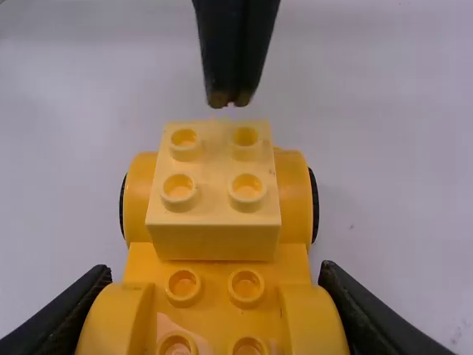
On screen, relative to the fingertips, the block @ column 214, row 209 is higher.
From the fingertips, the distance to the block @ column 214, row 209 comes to 3.1 cm.
